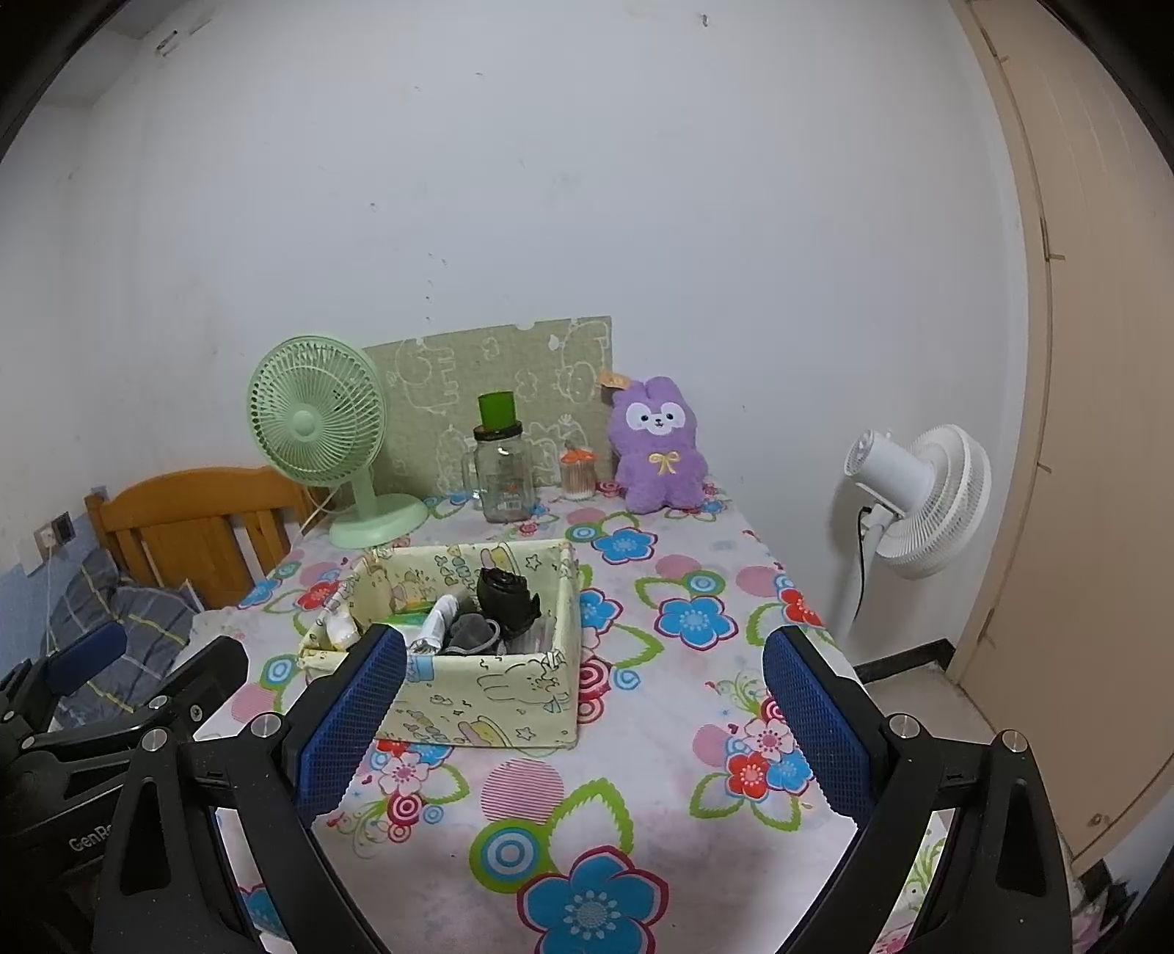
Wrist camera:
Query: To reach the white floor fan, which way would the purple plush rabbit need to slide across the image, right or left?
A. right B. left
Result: A. right
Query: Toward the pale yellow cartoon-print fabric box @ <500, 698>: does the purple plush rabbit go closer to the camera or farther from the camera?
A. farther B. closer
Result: B. closer
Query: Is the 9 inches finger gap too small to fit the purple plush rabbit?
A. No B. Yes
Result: A. No
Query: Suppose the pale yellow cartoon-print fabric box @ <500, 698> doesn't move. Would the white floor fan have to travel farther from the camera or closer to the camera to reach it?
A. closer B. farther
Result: A. closer
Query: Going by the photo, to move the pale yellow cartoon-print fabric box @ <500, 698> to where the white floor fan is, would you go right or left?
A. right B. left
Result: A. right
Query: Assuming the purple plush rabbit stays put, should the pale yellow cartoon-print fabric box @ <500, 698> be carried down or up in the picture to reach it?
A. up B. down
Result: A. up
